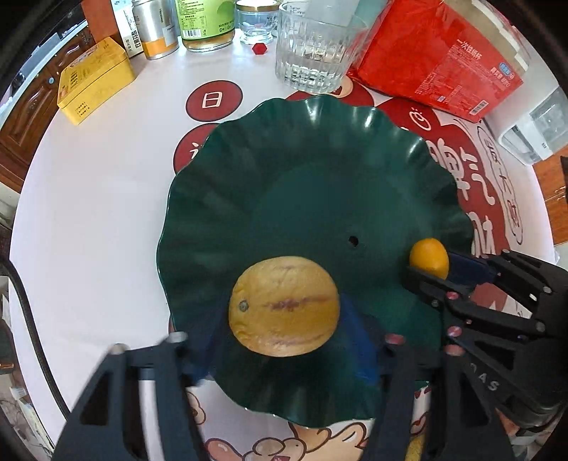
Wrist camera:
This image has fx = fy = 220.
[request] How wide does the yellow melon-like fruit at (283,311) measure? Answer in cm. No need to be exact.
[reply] 5 cm, roughly.
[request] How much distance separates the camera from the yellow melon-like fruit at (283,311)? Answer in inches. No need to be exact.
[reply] About 3 in.
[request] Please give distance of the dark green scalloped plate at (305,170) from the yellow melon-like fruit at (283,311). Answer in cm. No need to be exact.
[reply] Straight line: 10 cm.
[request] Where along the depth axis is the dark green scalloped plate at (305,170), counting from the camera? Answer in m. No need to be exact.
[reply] 0.15 m.
